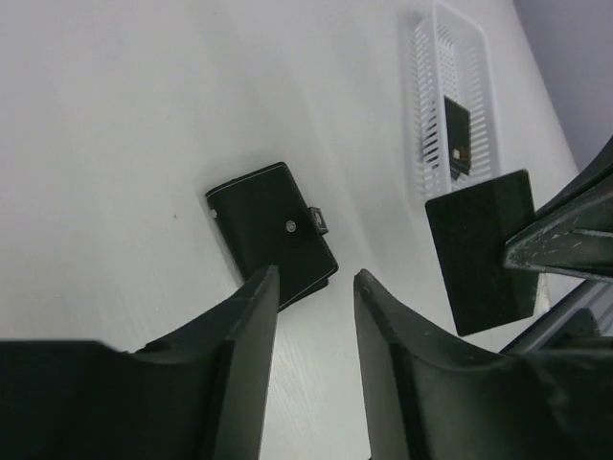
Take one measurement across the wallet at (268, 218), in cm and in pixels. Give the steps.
True span ~ 10.5 cm
Opposite edges: (248, 175), (305, 295)
Span in the image = sqrt((305 - 248)**2 + (295 - 175)**2) = 133 px
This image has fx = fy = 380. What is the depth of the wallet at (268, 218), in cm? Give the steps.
Depth = focal length * true span / span in the image = 380 * 10.5 / 133 = 30.0 cm
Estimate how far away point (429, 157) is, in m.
0.415
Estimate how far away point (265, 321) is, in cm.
11.7
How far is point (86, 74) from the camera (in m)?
0.259
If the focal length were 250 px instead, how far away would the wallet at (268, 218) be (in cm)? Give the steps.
Depth = focal length * true span / span in the image = 250 * 10.5 / 133 = 19.7 cm
